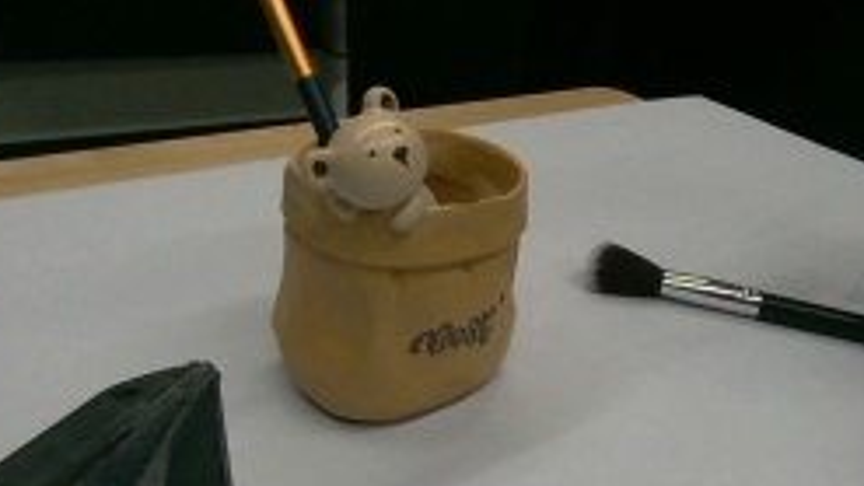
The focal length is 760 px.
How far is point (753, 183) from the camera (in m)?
0.499
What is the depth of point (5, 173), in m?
0.414
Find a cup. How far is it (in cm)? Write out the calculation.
Pixel: (397, 288)
Edges: (285, 252), (515, 268)
Span in the image = sqrt((515 - 285)^2 + (268 - 252)^2) = 231 px
Real span: about 7.4 cm
Depth = focal length * real span / span in the image = 760 * 7.4 / 231 = 24.3 cm
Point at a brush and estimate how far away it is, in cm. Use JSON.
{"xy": [760, 302], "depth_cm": 34.3}
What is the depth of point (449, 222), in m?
0.224
